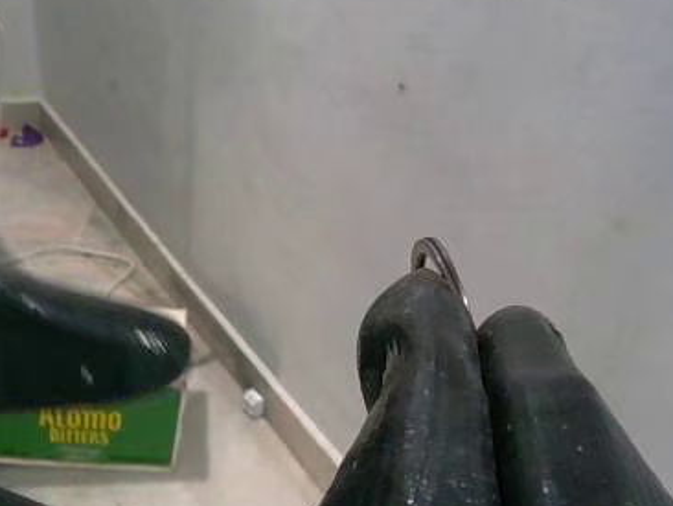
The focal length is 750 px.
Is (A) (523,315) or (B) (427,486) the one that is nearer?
(B) (427,486)

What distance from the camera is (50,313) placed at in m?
0.15

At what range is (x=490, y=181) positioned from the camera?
774 millimetres

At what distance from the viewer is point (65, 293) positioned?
159 millimetres

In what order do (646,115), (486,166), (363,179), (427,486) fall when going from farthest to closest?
1. (363,179)
2. (486,166)
3. (646,115)
4. (427,486)

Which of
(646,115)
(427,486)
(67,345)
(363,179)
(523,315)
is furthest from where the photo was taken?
(363,179)

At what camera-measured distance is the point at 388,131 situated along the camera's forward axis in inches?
35.20

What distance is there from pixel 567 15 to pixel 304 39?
416 millimetres

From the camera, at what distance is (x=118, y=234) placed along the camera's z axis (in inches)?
63.31

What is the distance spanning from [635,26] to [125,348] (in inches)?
22.84

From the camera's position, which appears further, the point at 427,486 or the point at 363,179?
the point at 363,179

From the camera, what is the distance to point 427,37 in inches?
32.33

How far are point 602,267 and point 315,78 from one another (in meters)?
0.48

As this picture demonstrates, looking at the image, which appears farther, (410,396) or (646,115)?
(646,115)

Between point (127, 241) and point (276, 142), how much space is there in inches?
24.19

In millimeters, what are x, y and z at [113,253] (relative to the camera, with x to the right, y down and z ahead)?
(-436, 3, 1559)

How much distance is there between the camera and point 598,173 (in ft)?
2.17

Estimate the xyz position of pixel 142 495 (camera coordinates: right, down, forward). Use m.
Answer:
(-0.272, 0.345, 1.077)

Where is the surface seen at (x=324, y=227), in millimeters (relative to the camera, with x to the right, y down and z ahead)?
(-13, -34, 1024)

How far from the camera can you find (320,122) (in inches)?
39.24

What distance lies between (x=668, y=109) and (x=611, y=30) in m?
0.09

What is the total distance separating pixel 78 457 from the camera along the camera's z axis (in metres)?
1.08
